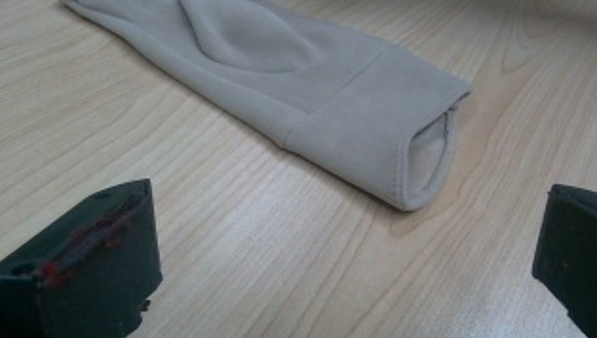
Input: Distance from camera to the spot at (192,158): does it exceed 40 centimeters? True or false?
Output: false
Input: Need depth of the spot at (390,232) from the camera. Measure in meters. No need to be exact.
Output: 0.15 meters or so.
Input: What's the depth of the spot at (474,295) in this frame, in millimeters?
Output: Roughly 133 millimeters.
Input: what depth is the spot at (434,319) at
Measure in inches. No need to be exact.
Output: I'd say 5 inches.
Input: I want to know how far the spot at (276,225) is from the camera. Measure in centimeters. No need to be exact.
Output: That's 15 centimeters.
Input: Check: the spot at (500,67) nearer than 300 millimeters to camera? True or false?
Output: true
